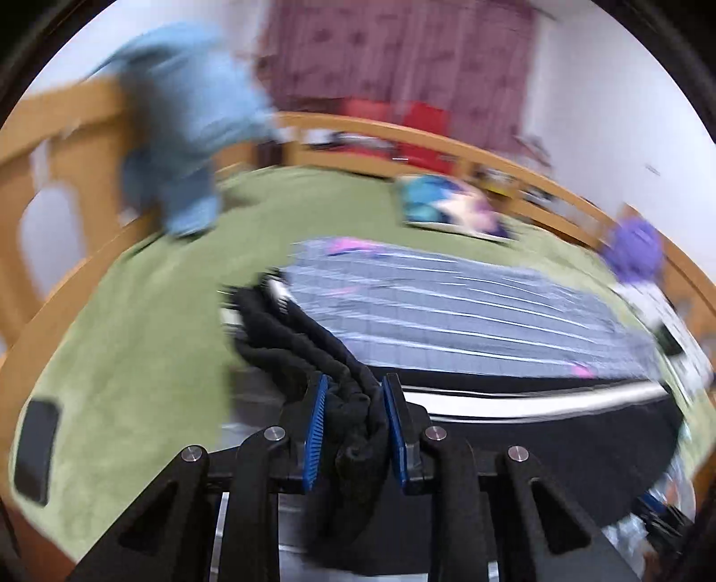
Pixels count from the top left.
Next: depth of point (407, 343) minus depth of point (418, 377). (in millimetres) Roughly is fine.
50 millimetres

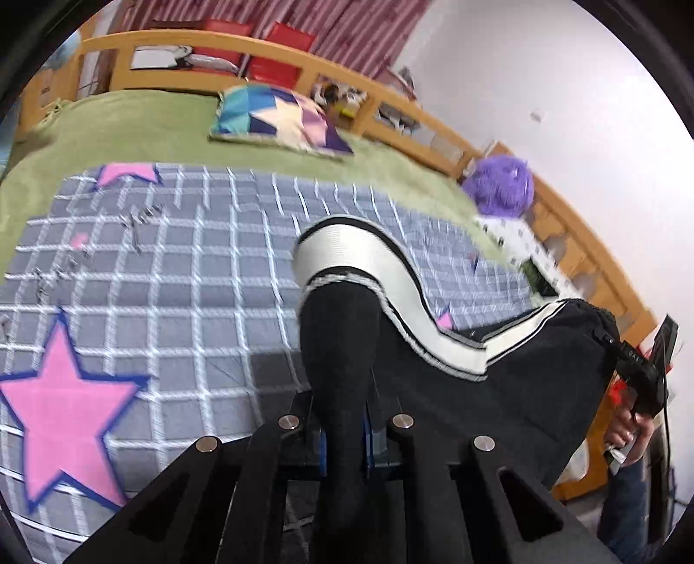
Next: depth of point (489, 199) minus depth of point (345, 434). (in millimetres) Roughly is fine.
1033 millimetres

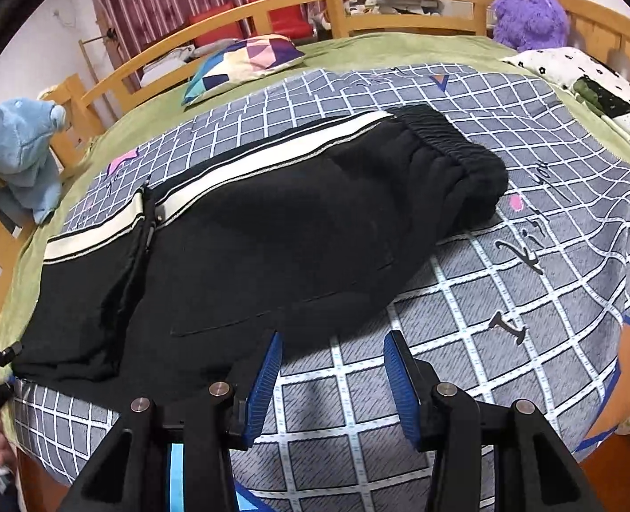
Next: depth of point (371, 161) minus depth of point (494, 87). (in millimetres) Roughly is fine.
-101 millimetres

